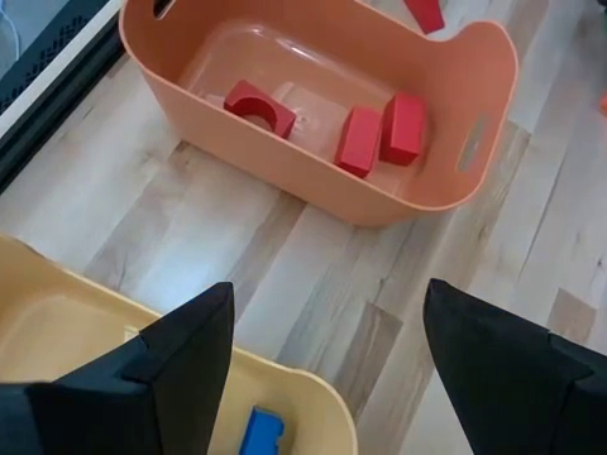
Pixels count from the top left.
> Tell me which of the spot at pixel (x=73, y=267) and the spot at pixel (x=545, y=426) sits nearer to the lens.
The spot at pixel (x=545, y=426)
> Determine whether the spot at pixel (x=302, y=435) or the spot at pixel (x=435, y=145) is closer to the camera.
The spot at pixel (x=302, y=435)
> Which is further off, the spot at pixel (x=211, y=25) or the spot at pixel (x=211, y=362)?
The spot at pixel (x=211, y=25)
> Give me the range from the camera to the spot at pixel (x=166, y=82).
27.0 cm
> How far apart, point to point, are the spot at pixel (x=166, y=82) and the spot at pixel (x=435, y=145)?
25.5 cm
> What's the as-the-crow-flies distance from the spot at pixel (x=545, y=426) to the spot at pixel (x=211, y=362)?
6.0 cm
